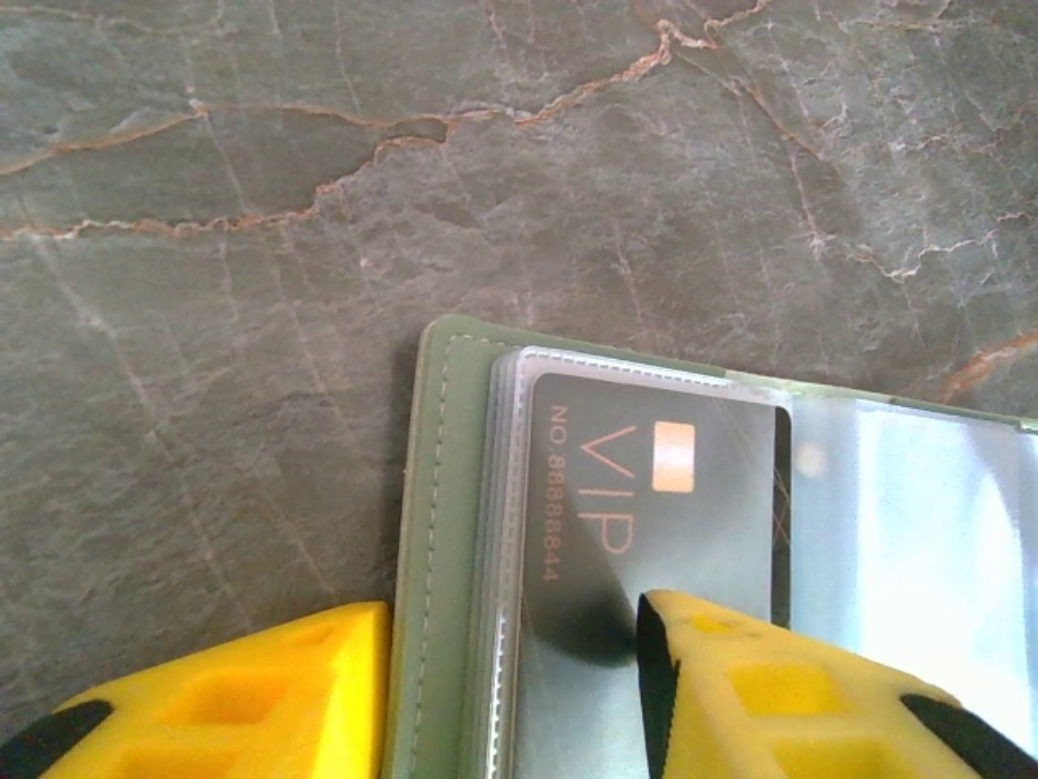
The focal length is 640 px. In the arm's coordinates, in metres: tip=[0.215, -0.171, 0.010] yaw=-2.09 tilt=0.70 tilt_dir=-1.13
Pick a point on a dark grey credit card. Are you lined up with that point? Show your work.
Dark grey credit card: at (651, 479)
Where the gripper would land if it went straight down: (519, 627)
Gap right in the picture: about 0.020 m
Gap up in the picture: about 0.021 m
Picture right, in the arm's axes = (cos(yaw), sin(yaw)) = (cos(-2.09), sin(-2.09)) = (-0.496, -0.868)
Picture up, in the arm's axes = (-sin(yaw), cos(yaw)) = (0.868, -0.496)
Move = gap right * picture right + gap up * picture up = 0.020 * (-0.496, -0.868) + 0.021 * (0.868, -0.496) = (0.008, -0.028) m
Target = tip + move = (0.215, -0.171) + (0.008, -0.028) = (0.223, -0.199) m
Length of the move = sqrt(0.008^2 + (-0.028)^2) = 0.029 m
Lined up (within 0.02 m)? 0.029 >= 0.02, so no
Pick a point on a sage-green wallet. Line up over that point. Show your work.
Sage-green wallet: at (837, 422)
Where the gripper would land if it went straight down: (519, 627)
Gap right in the picture: about 0.064 m
Gap up in the picture: about 0.030 m
Picture right, in the arm's axes = (cos(yaw), sin(yaw)) = (cos(-2.09), sin(-2.09)) = (-0.496, -0.868)
Picture up, in the arm's axes = (-sin(yaw), cos(yaw)) = (0.868, -0.496)
Move = gap right * picture right + gap up * picture up = 0.064 * (-0.496, -0.868) + 0.030 * (0.868, -0.496) = (-0.006, -0.070) m
Target = tip + move = (0.215, -0.171) + (-0.006, -0.070) = (0.209, -0.241) m
Length of the move = sqrt((-0.006)^2 + (-0.070)^2) = 0.070 m
Lined up to begin with (within 0.02 m)? 0.070 >= 0.02, so no
